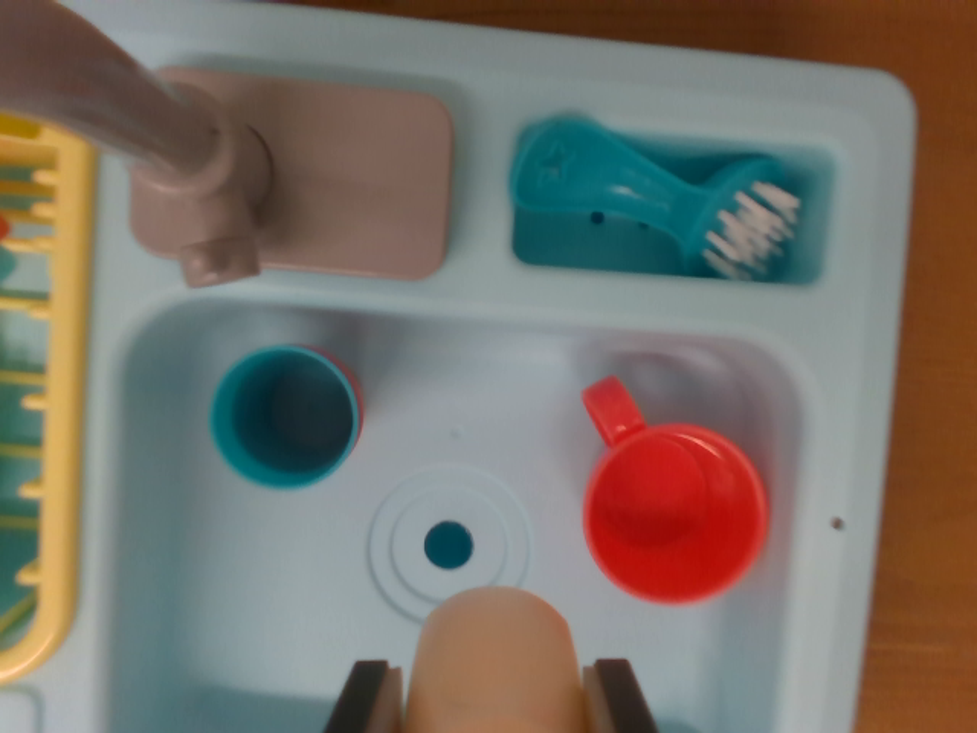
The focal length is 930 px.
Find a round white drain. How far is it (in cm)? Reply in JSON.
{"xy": [449, 533], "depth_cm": 34.1}
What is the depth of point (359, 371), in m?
0.332
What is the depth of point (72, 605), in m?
0.271
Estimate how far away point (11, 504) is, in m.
0.328
